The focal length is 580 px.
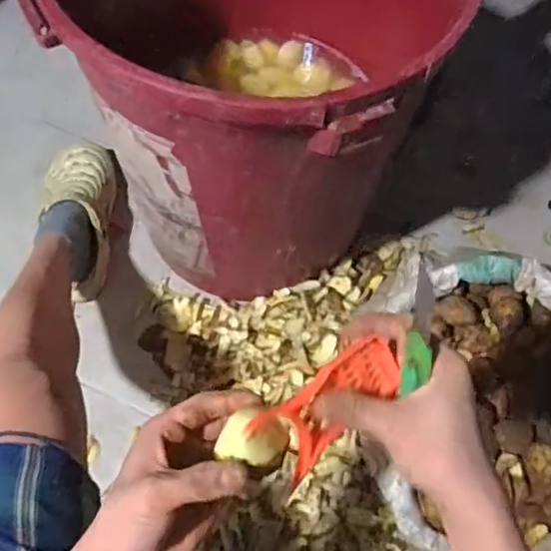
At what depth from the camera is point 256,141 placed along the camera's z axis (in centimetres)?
53.5

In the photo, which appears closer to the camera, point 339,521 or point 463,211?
point 339,521

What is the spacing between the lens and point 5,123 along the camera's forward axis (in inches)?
43.62

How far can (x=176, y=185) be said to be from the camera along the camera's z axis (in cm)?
65.7

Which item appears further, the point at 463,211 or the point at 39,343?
the point at 463,211

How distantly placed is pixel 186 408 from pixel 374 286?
0.614 meters

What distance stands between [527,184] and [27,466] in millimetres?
961

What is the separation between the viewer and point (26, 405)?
1.819 feet

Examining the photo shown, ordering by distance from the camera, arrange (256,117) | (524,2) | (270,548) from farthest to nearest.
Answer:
(524,2)
(270,548)
(256,117)

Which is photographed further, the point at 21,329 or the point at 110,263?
the point at 110,263

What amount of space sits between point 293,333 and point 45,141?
2.000ft

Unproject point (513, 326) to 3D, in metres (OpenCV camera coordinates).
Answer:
(0.358, 0.077, 0.879)

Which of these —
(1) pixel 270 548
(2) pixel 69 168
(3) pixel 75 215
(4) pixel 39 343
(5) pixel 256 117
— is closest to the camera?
(5) pixel 256 117

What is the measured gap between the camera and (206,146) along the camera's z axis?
56.2 cm

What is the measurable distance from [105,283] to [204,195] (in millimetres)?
405

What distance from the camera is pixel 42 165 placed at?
1070mm

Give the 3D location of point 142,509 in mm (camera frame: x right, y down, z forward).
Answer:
(-78, 137, 342)

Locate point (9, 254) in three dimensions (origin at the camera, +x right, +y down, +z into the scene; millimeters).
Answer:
(-452, -36, 995)

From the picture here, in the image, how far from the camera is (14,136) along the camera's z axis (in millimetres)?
1095

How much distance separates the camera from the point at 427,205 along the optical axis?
3.621 ft

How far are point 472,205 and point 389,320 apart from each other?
2.563ft

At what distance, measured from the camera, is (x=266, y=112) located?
1.610ft

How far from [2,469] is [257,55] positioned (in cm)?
70.3
